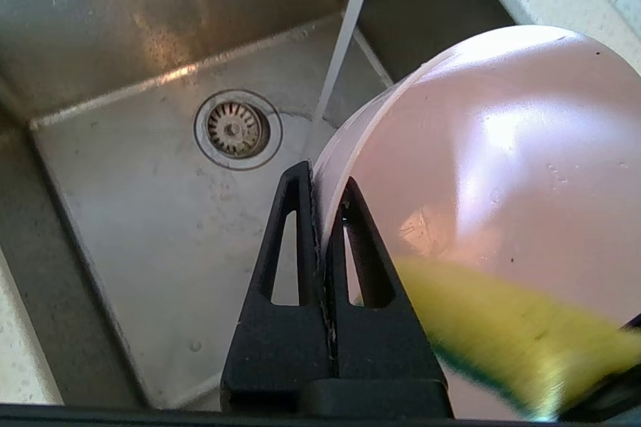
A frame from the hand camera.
* **the drain strainer at (236, 120) width (centimeters):** 11.3
* **the drain strainer at (236, 120) depth from viewpoint (centimeters):** 56.4
